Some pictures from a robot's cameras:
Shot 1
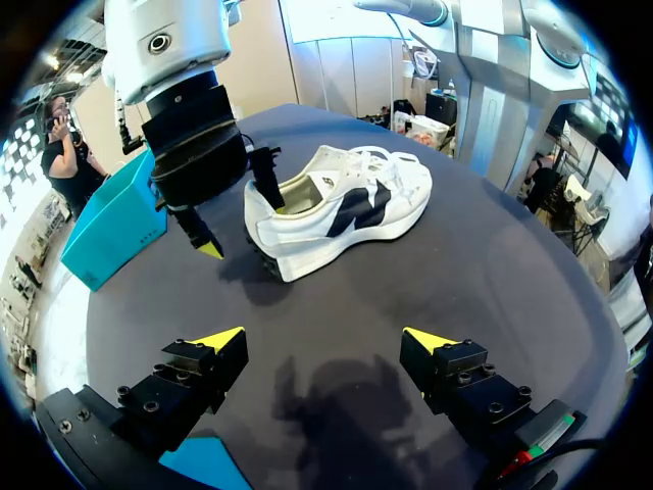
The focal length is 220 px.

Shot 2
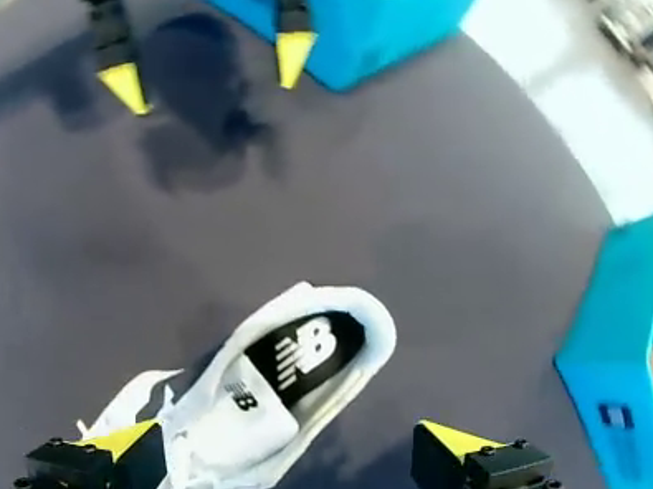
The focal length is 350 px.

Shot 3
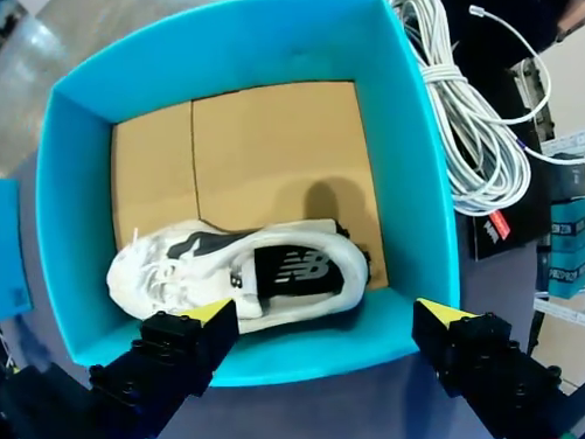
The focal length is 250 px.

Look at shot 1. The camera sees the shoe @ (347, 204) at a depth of 23.5 cm.
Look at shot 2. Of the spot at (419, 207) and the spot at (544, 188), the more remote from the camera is the spot at (544, 188).
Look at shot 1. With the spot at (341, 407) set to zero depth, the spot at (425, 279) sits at 7.8 cm.
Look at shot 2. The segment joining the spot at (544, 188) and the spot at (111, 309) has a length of 54.3 cm.
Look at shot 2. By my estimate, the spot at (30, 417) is 19.7 cm from the camera.
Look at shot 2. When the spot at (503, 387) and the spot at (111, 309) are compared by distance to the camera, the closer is the spot at (111, 309).
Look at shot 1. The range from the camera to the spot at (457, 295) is 22.9 cm.
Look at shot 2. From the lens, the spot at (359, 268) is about 31.6 cm away.
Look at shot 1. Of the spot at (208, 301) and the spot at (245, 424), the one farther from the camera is the spot at (208, 301).
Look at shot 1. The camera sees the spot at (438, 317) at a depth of 21.7 cm.
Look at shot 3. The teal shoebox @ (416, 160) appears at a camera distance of 17.1 cm.
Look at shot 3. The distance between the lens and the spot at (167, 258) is 20.6 cm.
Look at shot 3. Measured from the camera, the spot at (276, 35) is 18.9 cm away.
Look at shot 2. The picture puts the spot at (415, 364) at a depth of 30.5 cm.
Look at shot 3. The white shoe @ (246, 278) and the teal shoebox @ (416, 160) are 16.0 cm apart.
